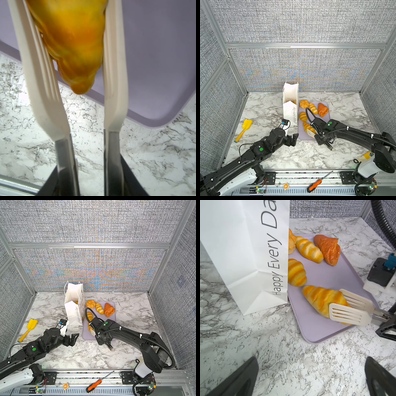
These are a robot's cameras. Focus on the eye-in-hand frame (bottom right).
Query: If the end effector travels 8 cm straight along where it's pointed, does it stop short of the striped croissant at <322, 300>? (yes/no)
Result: yes
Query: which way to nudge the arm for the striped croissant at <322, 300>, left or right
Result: right
